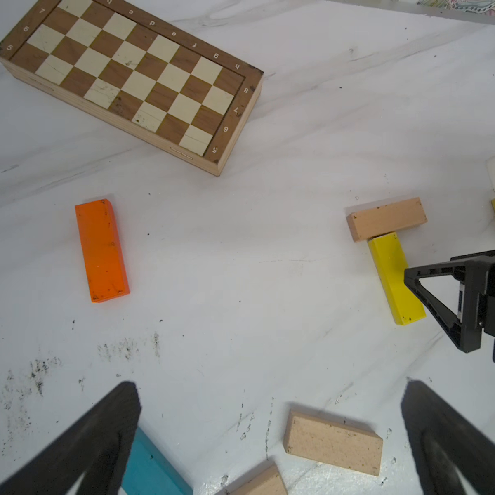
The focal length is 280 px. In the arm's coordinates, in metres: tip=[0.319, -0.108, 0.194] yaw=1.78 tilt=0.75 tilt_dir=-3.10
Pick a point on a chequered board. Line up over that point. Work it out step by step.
Chequered board: at (133, 81)
Spot straight below the gripper: (244, 349)
Gap right in the image ≈ -0.120 m
Gap up in the image ≈ 0.246 m
Image right, in the arm's axes = (cos(yaw), sin(yaw)) = (cos(1.78), sin(1.78)) = (-0.208, 0.978)
Image up, in the arm's axes = (-sin(yaw), cos(yaw)) = (-0.978, -0.208)
Move = gap right × image right + gap up × image up = -0.120 × (-0.208, 0.978) + 0.246 × (-0.978, -0.208) = (-0.216, -0.169) m
Target = tip + move = (0.319, -0.108) + (-0.216, -0.169) = (0.103, -0.277) m
Distance to move = √((-0.216)² + (-0.169)²) = 0.274 m
Lined up before moving (within 0.02 m)? 0.274 ≥ 0.02, so no
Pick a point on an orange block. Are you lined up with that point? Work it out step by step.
Orange block: at (100, 251)
Spot straight below the gripper: (244, 349)
Gap right in the image ≈ -0.136 m
Gap up in the image ≈ 0.084 m
Image right, in the arm's axes = (cos(yaw), sin(yaw)) = (cos(1.78), sin(1.78)) = (-0.208, 0.978)
Image up, in the arm's axes = (-sin(yaw), cos(yaw)) = (-0.978, -0.208)
Move = gap right × image right + gap up × image up = -0.136 × (-0.208, 0.978) + 0.084 × (-0.978, -0.208) = (-0.054, -0.150) m
Target = tip + move = (0.319, -0.108) + (-0.054, -0.150) = (0.265, -0.258) m
Distance to move = √((-0.054)² + (-0.150)²) = 0.159 m
Lined up (within 0.02 m)? 0.159 ≥ 0.02, so no
